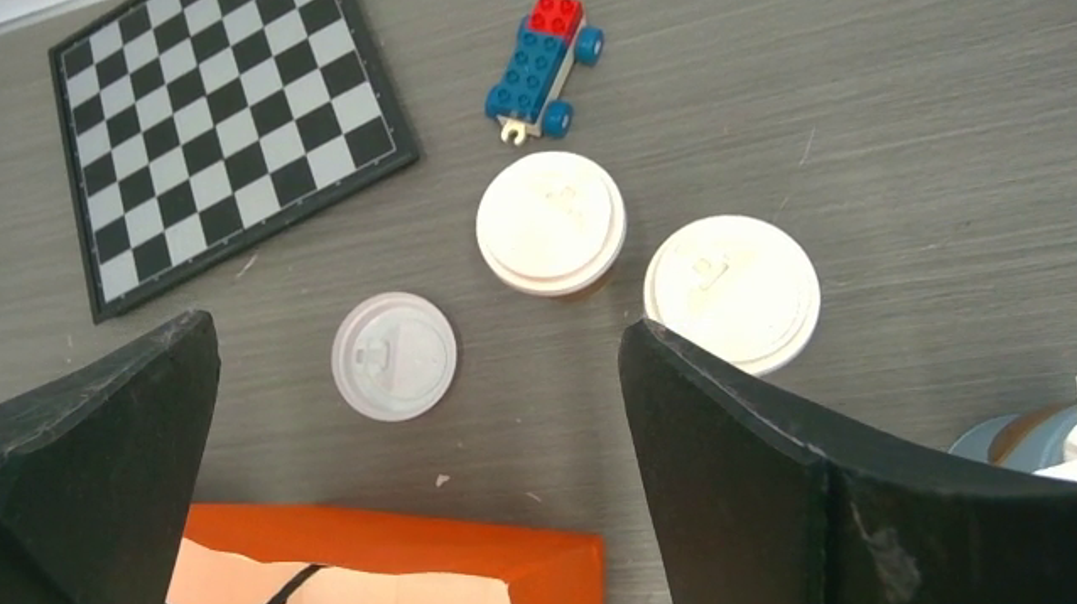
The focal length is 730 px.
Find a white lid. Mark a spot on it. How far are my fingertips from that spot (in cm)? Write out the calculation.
Where the fingertips would meet: at (416, 335), depth ≈ 14.9 cm
White lid: at (394, 348), depth ≈ 54.0 cm
Ahead = object depth − fingertip depth = 54.0 − 14.9 = 39.1 cm
Right of the fingertips ≈ -2.5 cm
Down from the fingertips ≈ 5.7 cm
Straight-line distance = √(ahead² + right² + down²) = √(39.1² + (-2.5)² + 5.7²) = 39.6 cm
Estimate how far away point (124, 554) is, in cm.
10.5
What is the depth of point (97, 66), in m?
0.717
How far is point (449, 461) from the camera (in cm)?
51.0
